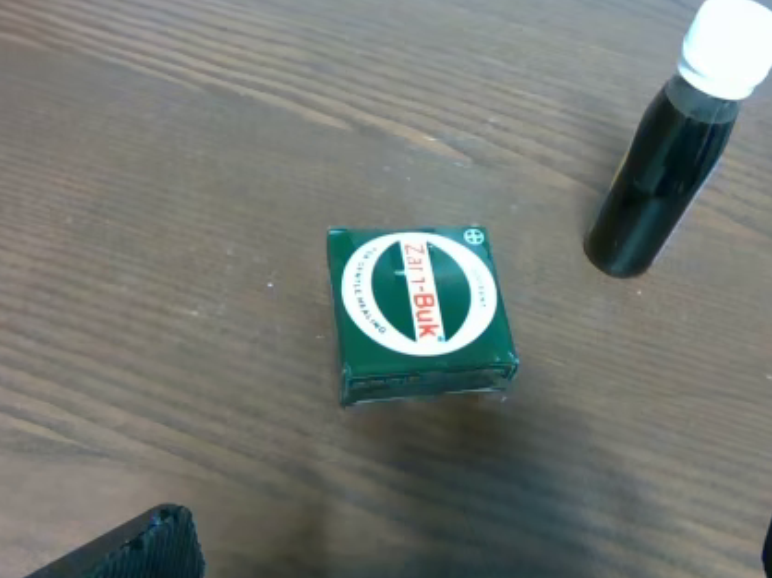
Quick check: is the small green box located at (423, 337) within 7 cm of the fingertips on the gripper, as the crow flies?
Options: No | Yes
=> No
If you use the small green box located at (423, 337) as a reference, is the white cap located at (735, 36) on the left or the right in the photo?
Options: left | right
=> right
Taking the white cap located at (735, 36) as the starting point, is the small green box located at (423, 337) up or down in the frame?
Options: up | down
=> down
